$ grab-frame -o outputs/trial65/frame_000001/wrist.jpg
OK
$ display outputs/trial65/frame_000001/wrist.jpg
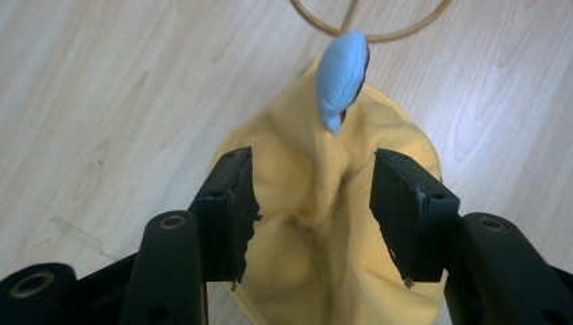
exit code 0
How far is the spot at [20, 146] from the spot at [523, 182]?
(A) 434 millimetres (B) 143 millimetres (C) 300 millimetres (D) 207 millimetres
(A)
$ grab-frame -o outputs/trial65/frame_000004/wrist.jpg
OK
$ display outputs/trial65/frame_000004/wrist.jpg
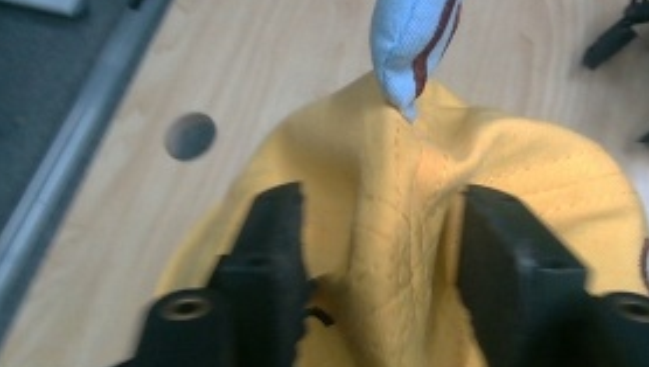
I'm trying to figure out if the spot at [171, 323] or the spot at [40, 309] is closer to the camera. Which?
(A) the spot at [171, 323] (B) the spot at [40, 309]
(A)
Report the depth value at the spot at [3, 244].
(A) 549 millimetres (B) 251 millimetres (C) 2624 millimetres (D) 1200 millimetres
(D)
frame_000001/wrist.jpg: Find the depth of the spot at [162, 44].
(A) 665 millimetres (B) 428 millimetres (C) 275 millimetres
(C)
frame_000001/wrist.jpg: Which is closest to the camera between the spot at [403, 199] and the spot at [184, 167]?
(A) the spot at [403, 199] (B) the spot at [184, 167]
(A)
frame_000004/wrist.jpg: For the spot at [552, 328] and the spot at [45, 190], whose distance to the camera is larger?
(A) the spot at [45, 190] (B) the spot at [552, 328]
(A)
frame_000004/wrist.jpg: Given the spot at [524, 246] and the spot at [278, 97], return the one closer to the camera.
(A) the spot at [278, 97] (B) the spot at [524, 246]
(B)
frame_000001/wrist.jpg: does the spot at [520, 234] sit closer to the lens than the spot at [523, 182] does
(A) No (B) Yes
(B)
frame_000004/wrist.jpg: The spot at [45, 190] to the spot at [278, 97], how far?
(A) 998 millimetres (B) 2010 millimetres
(A)
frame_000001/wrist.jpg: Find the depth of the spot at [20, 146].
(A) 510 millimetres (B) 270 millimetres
(B)
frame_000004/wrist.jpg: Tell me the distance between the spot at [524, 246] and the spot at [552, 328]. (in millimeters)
13 millimetres
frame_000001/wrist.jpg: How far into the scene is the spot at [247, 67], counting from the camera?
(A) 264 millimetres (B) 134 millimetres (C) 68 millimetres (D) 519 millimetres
(A)
